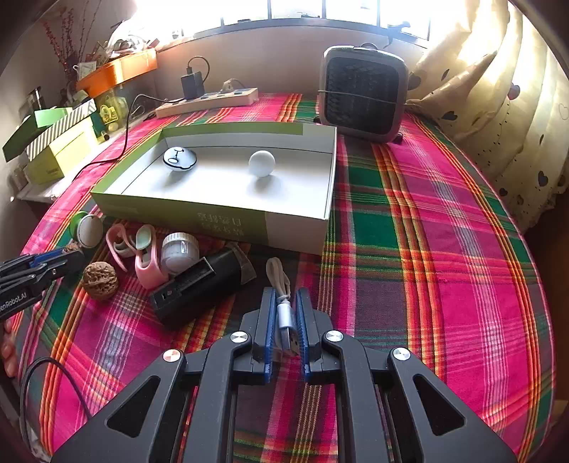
**Reading this image like a line of English text, which would you reach first, the white knob or the grey fan heater?**
the white knob

**Would moving the gripper rightward in the image take it from the white knob toward the grey fan heater?**
yes

**Trimming the image from the top edge downward, which of the white knob or the grey fan heater stays visible longer?**
the white knob

**With y measured upward from the image's bottom edge, which of the grey fan heater or the white knob comes first when sorting by y ascending?**
the white knob

